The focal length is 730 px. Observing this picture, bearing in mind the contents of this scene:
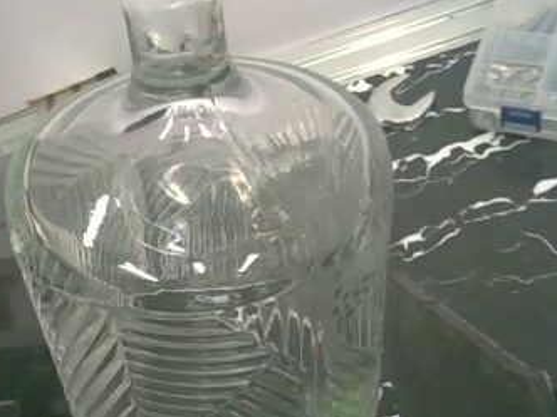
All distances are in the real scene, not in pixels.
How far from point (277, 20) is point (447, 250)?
28.7cm

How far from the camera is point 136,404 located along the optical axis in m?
0.124

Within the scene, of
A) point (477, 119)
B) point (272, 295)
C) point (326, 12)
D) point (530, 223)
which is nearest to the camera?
point (272, 295)

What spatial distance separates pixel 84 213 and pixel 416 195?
18.15 inches

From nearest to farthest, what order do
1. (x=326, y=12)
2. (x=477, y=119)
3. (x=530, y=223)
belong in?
1. (x=530, y=223)
2. (x=477, y=119)
3. (x=326, y=12)

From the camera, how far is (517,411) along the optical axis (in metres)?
0.089

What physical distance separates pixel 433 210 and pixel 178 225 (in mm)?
454

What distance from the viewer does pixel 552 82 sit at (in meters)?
0.523

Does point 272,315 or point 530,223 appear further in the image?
point 530,223

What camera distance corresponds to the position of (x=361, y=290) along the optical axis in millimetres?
123

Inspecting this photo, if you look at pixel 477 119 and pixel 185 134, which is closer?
pixel 185 134

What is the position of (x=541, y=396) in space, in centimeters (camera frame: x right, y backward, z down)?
(2.9, -8.5, 2.1)

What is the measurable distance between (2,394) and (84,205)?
0.348m

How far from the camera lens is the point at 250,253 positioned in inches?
4.15

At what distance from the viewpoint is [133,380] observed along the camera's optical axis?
120mm

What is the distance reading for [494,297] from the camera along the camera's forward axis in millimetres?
497

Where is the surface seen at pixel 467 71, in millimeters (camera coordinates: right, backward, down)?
(147, -595, -109)

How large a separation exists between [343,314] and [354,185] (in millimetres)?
22

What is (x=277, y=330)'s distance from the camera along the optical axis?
11.3 cm

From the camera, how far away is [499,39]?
552 millimetres

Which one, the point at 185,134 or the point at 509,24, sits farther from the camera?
the point at 509,24

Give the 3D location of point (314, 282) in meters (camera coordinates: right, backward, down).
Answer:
(0.005, -0.111, 0.011)

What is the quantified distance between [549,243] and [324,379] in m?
0.416
